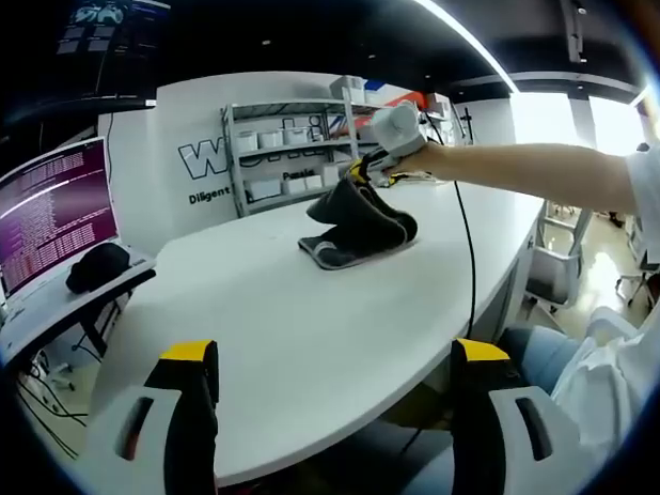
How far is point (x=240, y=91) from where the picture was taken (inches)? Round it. It's about 92 in away.
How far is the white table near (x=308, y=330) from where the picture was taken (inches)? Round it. It's about 10 in away.
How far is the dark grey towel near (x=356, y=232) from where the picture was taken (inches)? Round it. It's about 18 in away.
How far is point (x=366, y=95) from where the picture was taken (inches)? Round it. It's about 109 in away.
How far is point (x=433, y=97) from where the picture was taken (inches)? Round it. It's about 163 in away.
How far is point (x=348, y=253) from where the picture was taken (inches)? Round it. It's about 17 in away.
